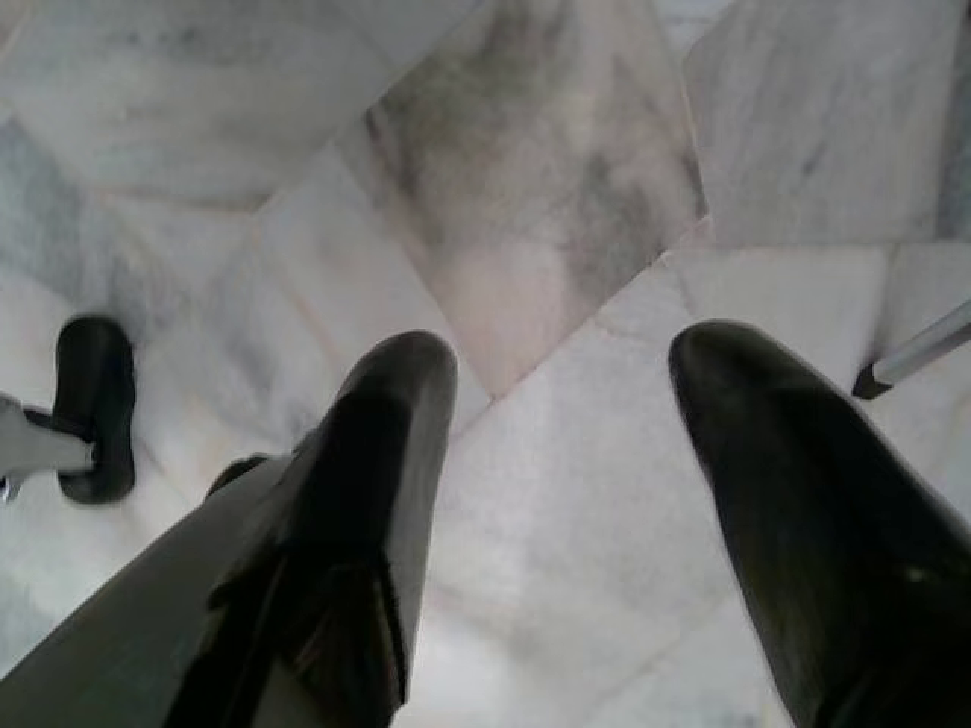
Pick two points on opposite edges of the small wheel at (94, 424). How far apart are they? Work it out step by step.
Actual size ≈ 18.4 cm
Edges: (94, 317), (94, 502)
Size in the image = 502 - 317 = 185 px
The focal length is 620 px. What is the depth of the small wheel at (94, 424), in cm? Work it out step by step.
Depth = focal length × actual size / size in the image = 620 × 18.4 / 185 = 61.7 cm
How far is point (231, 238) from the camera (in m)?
0.622
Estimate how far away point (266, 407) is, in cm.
63.0
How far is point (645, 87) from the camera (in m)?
0.627
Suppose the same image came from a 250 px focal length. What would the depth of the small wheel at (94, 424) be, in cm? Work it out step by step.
Depth = focal length × actual size / size in the image = 250 × 18.4 / 185 = 24.9 cm
